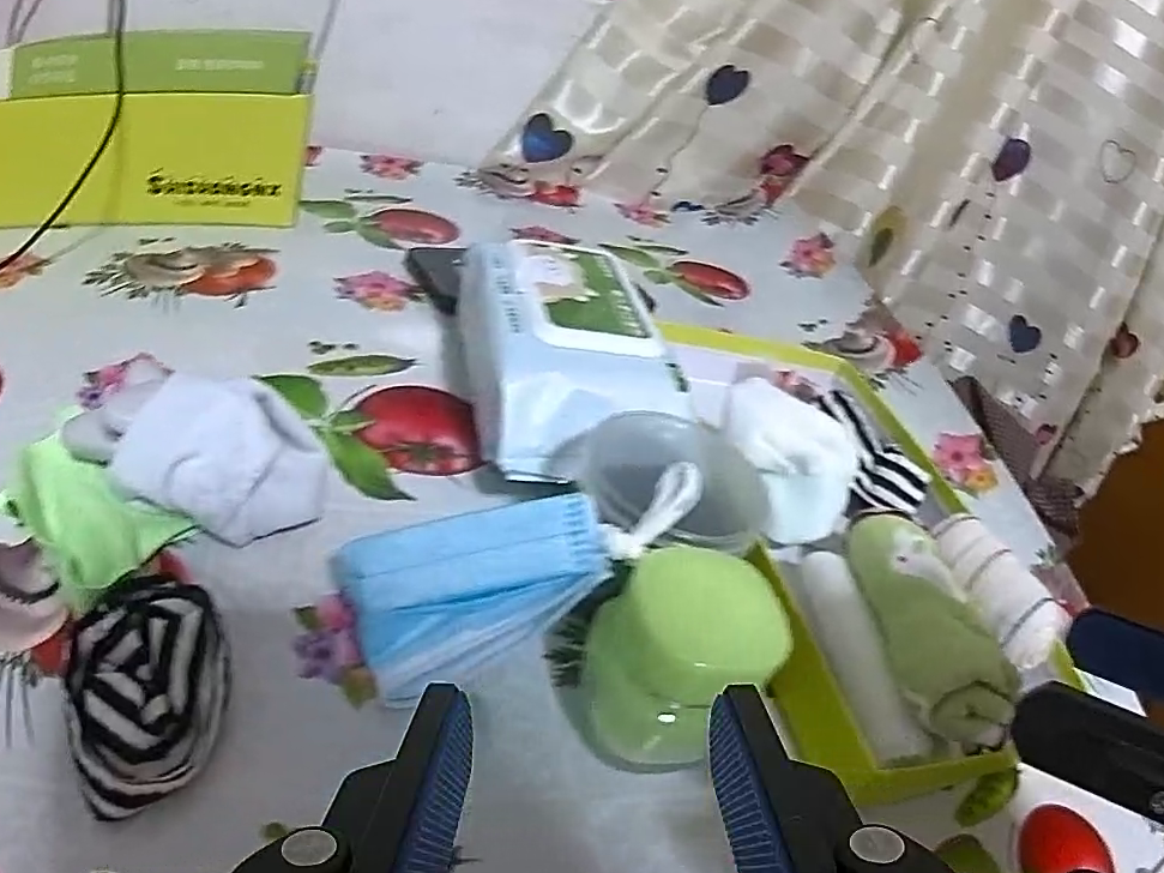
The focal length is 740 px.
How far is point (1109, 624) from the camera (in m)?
0.162
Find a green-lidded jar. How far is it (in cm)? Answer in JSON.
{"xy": [674, 650], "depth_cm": 19.7}
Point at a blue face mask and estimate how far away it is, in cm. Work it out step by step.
Location: (470, 584)
Endpoints: (355, 634), (610, 527)
Apparent size = √((610 - 355)² + (634 - 527)²) = 277 px
Real size ≈ 8.7 cm
Distance from the camera = focal length × real size / apparent size = 740 × 8.7 / 277 = 23.2 cm
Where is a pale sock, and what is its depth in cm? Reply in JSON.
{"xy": [224, 458], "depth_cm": 23.4}
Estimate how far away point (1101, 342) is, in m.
0.767
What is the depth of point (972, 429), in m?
0.457
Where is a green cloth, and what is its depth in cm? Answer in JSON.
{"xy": [86, 506], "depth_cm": 20.8}
